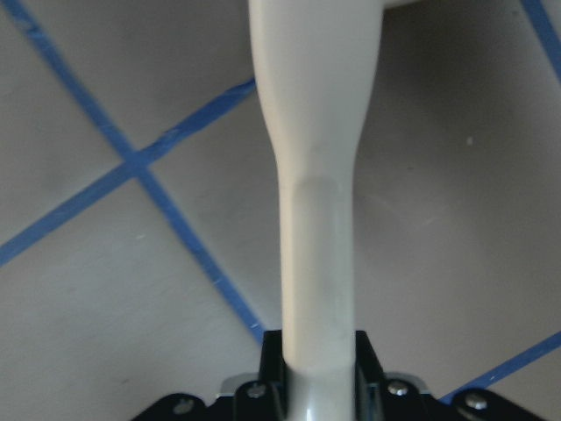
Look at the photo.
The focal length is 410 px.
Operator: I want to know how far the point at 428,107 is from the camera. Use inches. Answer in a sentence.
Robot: The camera sees the point at 428,107 at a depth of 9.2 inches.
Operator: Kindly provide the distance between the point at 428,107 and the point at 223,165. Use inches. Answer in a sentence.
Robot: The direct distance between the point at 428,107 and the point at 223,165 works out to 4.9 inches.
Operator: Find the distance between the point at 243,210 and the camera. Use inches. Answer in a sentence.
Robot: The point at 243,210 has a depth from the camera of 9.6 inches.
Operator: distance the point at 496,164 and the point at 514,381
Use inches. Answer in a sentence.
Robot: The estimated distance from the point at 514,381 to the point at 496,164 is 5.9 inches.
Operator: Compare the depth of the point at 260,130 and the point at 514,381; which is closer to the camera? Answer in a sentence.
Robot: Checking the point at 260,130 against the point at 514,381, the one with less depth is the point at 260,130.
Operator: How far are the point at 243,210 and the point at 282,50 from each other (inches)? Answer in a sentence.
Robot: Measured point to point, the point at 243,210 and the point at 282,50 are 5.6 inches apart.
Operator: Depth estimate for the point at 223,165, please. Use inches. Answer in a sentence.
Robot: The distance between the camera and the point at 223,165 comes out to 9.4 inches.
